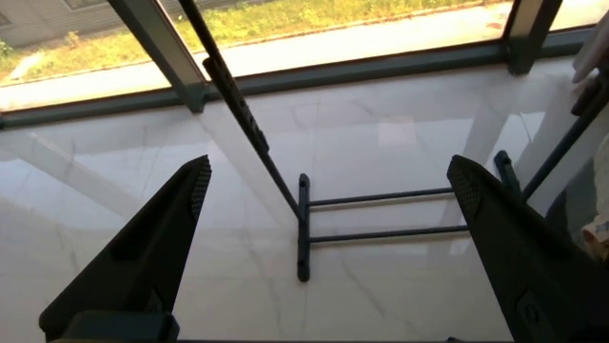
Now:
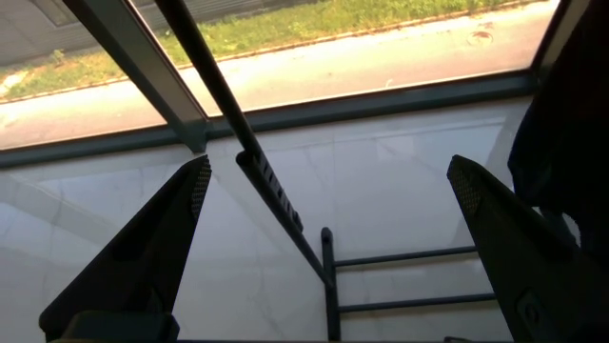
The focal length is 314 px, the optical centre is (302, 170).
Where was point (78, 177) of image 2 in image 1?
[90, 141]
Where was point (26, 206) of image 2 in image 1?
[41, 166]
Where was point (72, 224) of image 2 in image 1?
[84, 183]
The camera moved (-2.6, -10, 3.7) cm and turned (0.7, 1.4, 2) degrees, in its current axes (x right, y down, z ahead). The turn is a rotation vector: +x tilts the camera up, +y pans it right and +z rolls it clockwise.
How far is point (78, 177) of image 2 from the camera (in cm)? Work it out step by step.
In image 1: (90, 141)
Lens distortion: small
Corrected for the turn = (90, 141) rotated by (-0.7, -1.4, -2) degrees = (78, 152)
Disparity in y = 152 − 177 = -25 px
Pixels from centre = 152 − 170 = -18 px
Depth = (focal length × move down − pixels from centre × move ahead) ÷ disparity = (314 × (-10) − (-18) × 3.7) ÷ (-25) = (-3140 − (-66.6)) ÷ (-25) = -3073.4 ÷ (-25) = 122.9 cm
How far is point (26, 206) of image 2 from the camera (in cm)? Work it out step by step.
In image 1: (41, 166)
Lens distortion: small
Corrected for the turn = (41, 166) rotated by (-0.7, -1.4, -2) degrees = (28, 179)
Disparity in y = 179 − 206 = -27 px
Pixels from centre = 179 − 170 = 9 px
Depth = (focal length × move down − pixels from centre × move ahead) ÷ disparity = (314 × (-10) − 9 × 3.7) ÷ (-27) = (-3140 − 33.3) ÷ (-27) = -3173.3 ÷ (-27) = 117.5 cm
